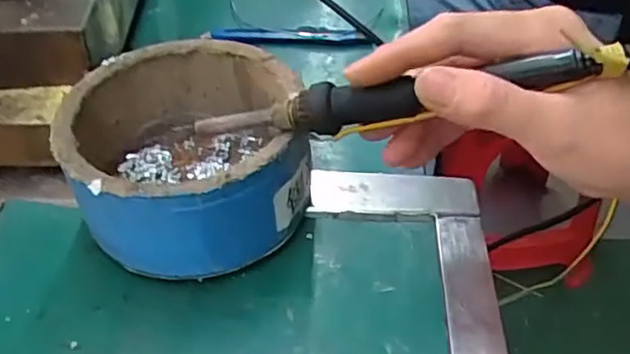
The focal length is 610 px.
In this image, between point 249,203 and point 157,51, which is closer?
point 249,203

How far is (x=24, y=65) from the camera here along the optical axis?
0.364 m

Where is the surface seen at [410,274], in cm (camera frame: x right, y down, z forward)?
(4.7, 4.8, 30.1)

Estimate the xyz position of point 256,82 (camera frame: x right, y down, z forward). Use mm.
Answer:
(-33, -54, 343)

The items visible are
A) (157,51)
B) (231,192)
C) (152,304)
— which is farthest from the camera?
(157,51)

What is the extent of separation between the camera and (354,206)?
33.1 cm

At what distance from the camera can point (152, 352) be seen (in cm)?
27.3

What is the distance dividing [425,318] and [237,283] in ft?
0.302

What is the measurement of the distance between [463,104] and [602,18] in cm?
76.7

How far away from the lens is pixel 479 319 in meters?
0.278

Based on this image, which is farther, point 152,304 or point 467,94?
point 152,304

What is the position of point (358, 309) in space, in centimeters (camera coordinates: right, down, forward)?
(2.1, 6.3, 28.8)

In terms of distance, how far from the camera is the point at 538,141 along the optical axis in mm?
231

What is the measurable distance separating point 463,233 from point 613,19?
27.88 inches

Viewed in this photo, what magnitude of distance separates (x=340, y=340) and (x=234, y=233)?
0.225 ft

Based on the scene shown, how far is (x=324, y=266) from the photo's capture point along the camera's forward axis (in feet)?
1.001

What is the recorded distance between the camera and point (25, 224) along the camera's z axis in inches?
12.94

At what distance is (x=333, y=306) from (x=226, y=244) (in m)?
0.058

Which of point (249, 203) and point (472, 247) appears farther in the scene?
point (472, 247)

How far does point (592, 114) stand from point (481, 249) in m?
0.103

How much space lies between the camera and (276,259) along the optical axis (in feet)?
1.015

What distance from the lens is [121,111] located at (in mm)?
344

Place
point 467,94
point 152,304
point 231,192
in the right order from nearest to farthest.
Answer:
point 467,94, point 231,192, point 152,304
